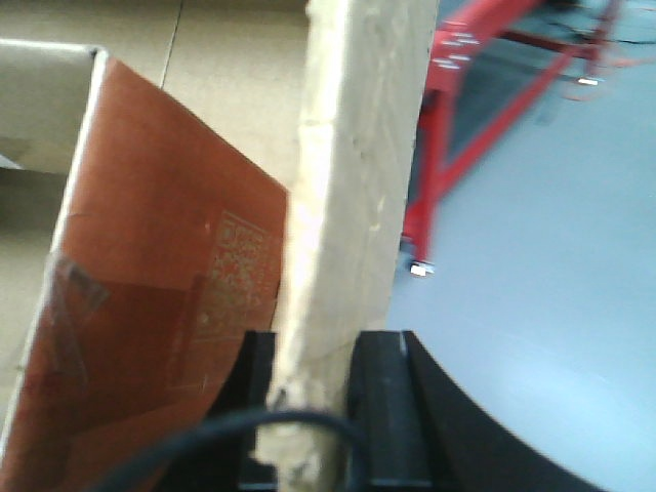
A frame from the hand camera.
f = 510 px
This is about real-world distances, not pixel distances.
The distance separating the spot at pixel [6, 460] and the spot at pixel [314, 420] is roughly 83 millimeters.
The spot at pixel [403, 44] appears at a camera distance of 161 millimeters.
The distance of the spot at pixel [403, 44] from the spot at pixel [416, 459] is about 125 millimeters.
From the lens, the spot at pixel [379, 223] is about 160 millimeters away.
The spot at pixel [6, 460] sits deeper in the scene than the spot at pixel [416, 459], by 40 millimeters.
